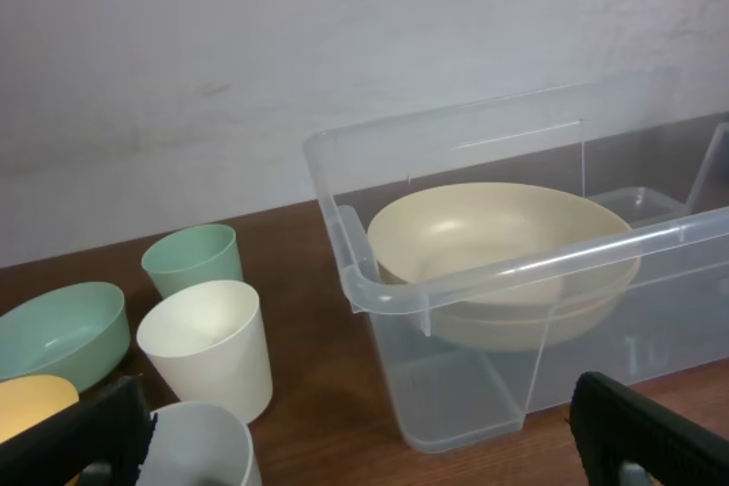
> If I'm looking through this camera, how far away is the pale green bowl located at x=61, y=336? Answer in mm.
Looks like 415 mm.
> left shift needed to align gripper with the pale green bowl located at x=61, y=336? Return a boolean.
True
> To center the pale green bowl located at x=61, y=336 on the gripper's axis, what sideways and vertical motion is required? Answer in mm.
It's 287 mm to the left and 192 mm down.
